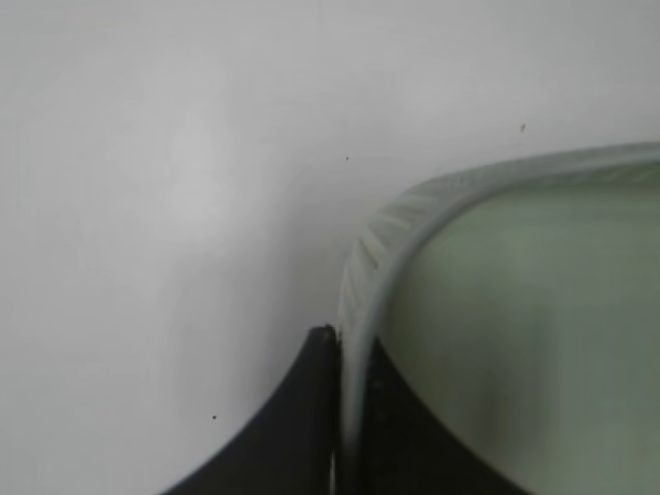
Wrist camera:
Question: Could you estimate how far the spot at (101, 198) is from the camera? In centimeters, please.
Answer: About 23.2 cm

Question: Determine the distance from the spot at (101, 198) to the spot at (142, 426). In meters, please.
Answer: About 0.110 m

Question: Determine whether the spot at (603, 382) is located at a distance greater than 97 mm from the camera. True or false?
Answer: True

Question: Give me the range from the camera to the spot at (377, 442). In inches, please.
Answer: About 2.9 in

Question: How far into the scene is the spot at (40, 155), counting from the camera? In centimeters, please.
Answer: About 22.8 cm

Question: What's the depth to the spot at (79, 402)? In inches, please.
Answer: About 9.5 in

